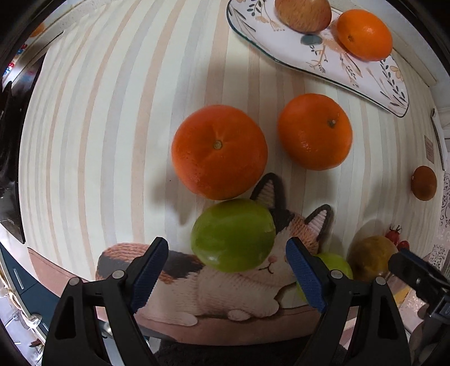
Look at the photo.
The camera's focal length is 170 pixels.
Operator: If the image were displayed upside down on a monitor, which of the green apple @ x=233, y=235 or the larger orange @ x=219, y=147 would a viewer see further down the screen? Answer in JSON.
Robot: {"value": "the larger orange"}
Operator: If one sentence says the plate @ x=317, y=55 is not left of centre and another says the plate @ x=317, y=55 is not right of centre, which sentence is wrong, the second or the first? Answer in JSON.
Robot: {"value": "the second"}
